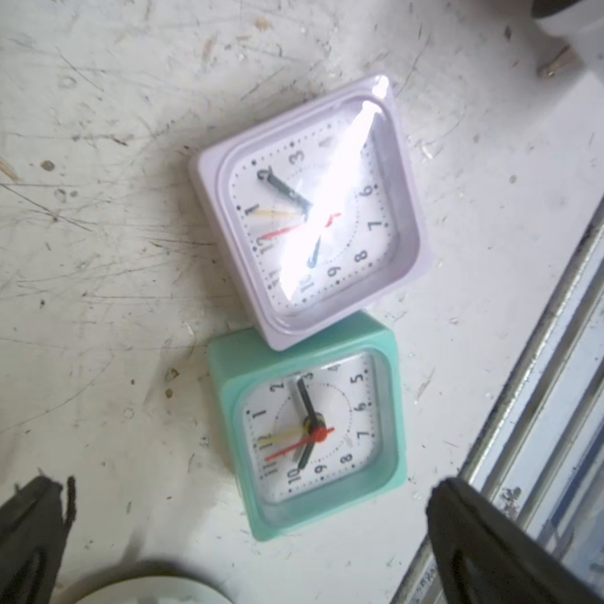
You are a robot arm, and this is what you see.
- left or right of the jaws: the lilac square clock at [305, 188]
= right
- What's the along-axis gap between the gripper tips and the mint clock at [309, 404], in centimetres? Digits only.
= 3.6
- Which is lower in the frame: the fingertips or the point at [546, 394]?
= the fingertips
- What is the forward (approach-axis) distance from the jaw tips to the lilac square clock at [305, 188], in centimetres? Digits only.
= 5.3
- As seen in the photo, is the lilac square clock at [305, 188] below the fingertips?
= no
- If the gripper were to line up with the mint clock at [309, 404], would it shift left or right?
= right
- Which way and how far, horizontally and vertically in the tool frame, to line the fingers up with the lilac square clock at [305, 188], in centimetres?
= right by 1.7 and up by 5.9
